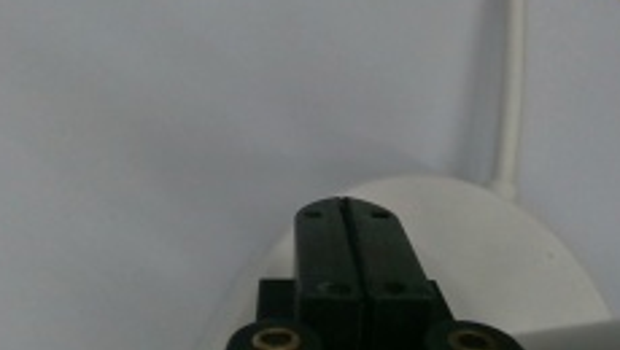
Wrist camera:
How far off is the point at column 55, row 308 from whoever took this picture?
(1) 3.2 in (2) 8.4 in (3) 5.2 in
3

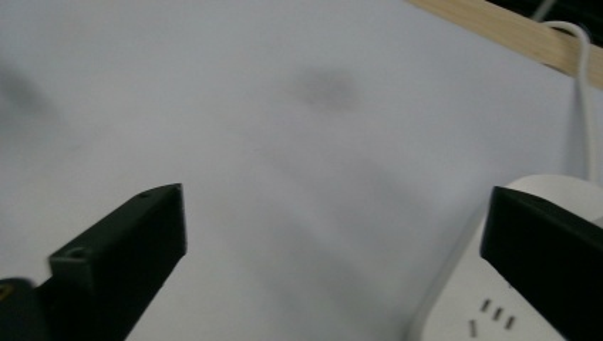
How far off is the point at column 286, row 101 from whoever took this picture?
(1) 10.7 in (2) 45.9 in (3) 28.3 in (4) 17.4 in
1

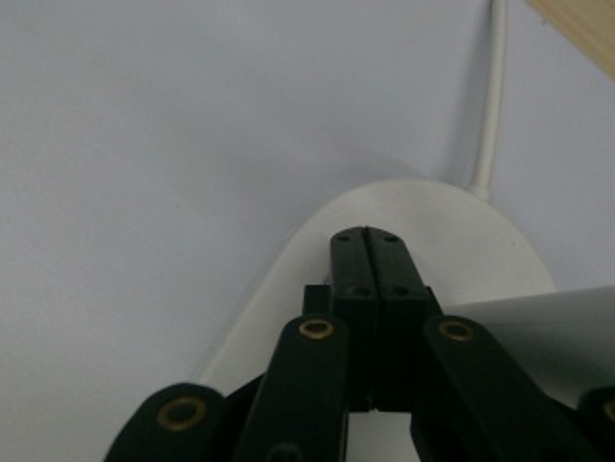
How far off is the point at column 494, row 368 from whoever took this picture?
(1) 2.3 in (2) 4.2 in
1

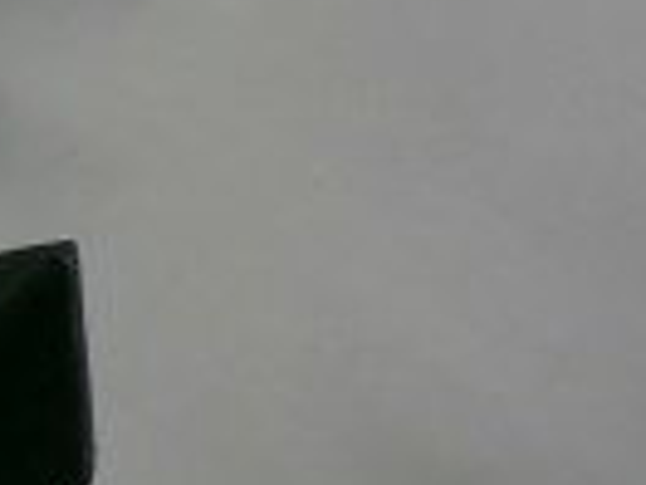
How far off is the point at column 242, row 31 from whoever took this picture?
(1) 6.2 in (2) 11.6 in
2

